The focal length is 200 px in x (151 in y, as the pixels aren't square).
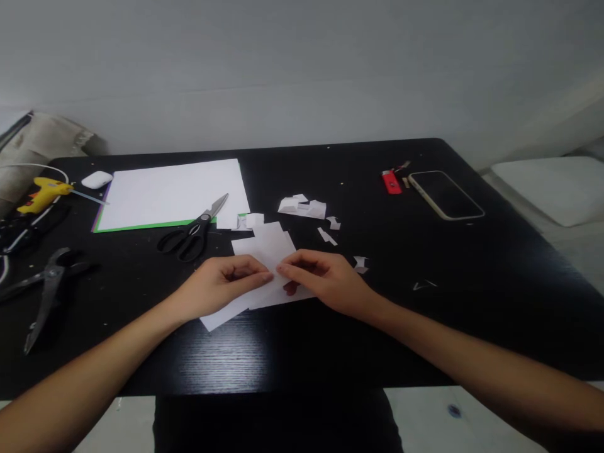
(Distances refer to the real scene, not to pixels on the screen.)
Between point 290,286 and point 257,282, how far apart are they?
0.054 m

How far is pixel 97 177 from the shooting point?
34.4 cm

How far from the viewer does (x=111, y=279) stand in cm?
26.3

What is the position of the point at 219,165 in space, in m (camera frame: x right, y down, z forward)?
(-0.192, -0.190, 0.436)

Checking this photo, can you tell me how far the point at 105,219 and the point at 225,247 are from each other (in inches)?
10.05

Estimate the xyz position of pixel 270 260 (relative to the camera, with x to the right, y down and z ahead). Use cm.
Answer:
(-5.2, 7.4, 32.8)

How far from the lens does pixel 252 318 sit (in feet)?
1.733

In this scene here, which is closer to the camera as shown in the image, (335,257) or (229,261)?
(229,261)

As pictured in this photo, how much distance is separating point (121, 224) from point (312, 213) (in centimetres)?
36.1

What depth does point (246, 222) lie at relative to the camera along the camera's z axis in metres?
0.353

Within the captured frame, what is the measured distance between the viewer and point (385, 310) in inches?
9.56

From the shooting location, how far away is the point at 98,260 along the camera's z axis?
269 millimetres

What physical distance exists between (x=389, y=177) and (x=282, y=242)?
0.999ft

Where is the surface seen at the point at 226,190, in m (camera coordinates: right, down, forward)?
(-0.155, -0.099, 0.390)

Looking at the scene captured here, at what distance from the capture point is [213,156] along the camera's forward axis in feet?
3.885

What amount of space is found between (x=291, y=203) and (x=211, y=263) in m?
0.221

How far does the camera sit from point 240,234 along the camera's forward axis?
0.345 m

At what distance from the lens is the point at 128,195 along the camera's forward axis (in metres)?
0.348

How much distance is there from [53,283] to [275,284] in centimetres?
34.7
